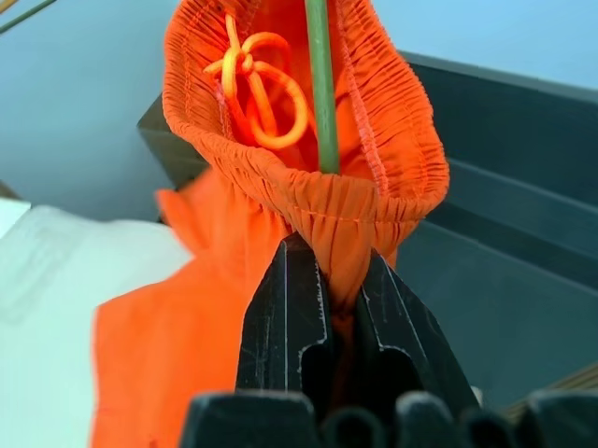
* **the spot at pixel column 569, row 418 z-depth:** 0.048 m
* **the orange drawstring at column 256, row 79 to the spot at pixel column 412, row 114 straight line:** 0.054 m
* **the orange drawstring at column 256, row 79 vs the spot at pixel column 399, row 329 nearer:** the spot at pixel column 399, row 329
